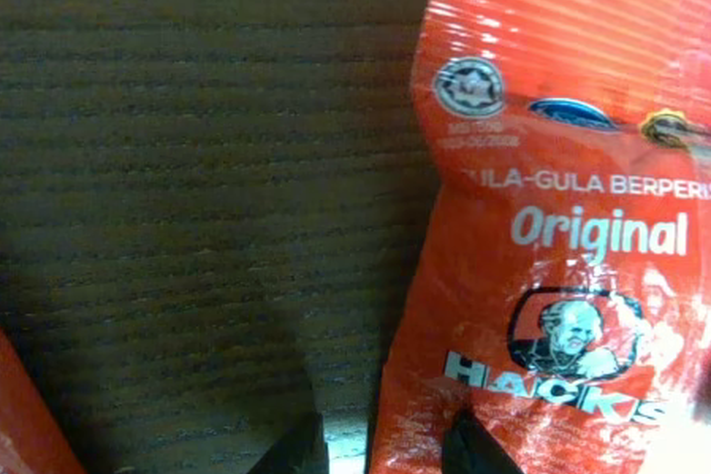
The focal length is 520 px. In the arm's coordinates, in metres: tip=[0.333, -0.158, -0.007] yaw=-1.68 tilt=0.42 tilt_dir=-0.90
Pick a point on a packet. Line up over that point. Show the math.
Packet: pixel (648, 286)
Spot straight below the gripper: (373, 439)
Offset right in the image ≈ 0.041 m
Offset up in the image ≈ 0.031 m
Image right, in the arm's axes = (cos(yaw), sin(yaw)) = (cos(-1.68), sin(-1.68)) = (-0.109, -0.994)
Image up, in the arm's axes = (-sin(yaw), cos(yaw)) = (0.994, -0.109)
Move = offset right × image right + offset up × image up = 0.041 × (-0.109, -0.994) + 0.031 × (0.994, -0.109) = (0.026, -0.044) m
Goal = tip + move = (0.333, -0.158) + (0.026, -0.044) = (0.359, -0.202) m
Length of the move = √(0.026² + (-0.044)²) = 0.051 m
Already lined up (within 0.02 m)? 0.051 ≥ 0.02, so no
